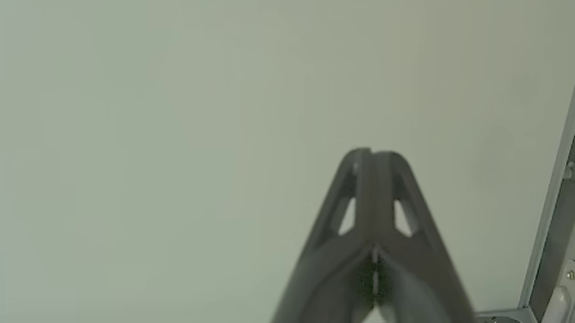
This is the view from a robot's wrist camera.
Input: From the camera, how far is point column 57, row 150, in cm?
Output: 81.4 centimetres
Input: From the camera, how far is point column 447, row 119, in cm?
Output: 81.7 centimetres
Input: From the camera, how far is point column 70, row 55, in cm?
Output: 73.7 centimetres
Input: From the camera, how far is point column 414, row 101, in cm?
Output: 79.7 centimetres
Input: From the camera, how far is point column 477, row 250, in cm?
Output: 97.9 centimetres
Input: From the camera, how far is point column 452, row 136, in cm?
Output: 83.4 centimetres
